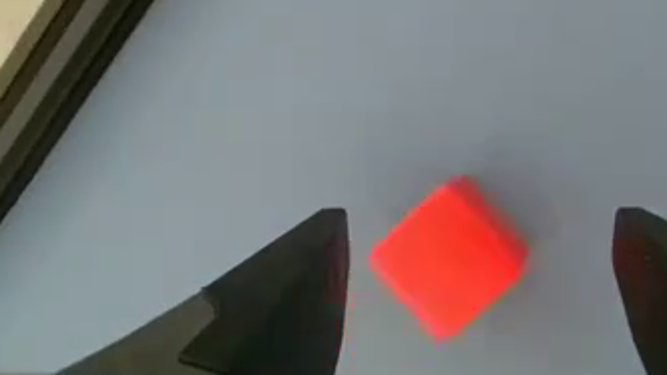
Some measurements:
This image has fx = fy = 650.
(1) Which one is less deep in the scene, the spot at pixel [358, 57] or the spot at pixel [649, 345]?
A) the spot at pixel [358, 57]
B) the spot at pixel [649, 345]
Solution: B
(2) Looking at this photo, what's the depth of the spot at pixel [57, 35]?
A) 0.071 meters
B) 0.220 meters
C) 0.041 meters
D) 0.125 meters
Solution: B
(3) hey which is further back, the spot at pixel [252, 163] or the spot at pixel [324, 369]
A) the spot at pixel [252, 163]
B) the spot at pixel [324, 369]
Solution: A
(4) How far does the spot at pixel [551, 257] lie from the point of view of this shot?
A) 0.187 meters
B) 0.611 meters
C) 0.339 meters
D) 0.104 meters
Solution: A
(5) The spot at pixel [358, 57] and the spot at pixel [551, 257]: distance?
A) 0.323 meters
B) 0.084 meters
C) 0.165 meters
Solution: B
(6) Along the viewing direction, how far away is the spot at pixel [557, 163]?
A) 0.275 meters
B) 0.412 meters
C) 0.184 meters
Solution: C
